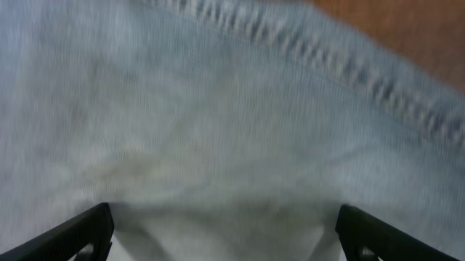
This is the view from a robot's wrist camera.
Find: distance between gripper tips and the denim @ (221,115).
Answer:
Approx. 4.2 centimetres.
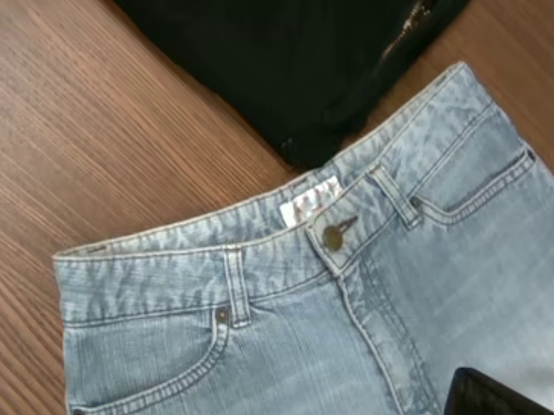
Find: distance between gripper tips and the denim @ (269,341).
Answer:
Approx. 24.5 centimetres.
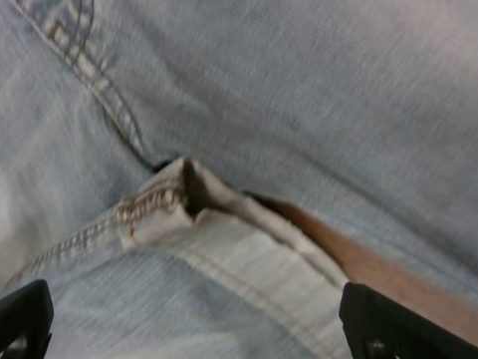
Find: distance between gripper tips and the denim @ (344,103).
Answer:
Approx. 10.1 centimetres.
